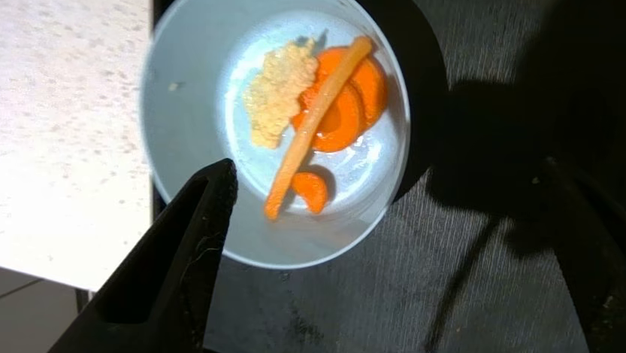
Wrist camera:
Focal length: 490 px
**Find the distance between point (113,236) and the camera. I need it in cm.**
I'd estimate 30.4 cm.

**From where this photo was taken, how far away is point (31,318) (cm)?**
Looks like 86.9 cm.

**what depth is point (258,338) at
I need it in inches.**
10.8 in, roughly.

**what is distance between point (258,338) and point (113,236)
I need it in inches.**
approx 4.4 in

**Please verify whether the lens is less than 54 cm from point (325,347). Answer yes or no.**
Yes

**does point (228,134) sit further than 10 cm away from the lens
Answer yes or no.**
Yes

